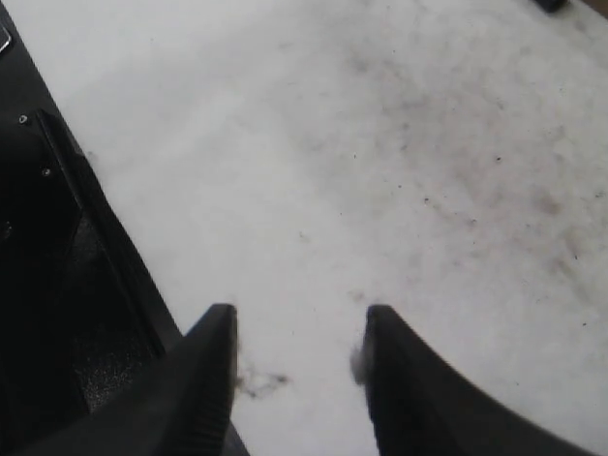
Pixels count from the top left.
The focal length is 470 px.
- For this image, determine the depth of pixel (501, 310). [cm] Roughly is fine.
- The camera is 29 cm from pixel (501, 310).
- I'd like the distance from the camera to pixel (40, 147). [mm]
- Approximately 430 mm.
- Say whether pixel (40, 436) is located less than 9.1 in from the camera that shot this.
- No.
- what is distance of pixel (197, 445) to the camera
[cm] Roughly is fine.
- I'd estimate 8 cm.
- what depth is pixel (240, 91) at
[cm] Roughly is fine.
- Depth: 40 cm.
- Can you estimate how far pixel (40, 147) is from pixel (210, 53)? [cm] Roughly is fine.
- Looks like 18 cm.
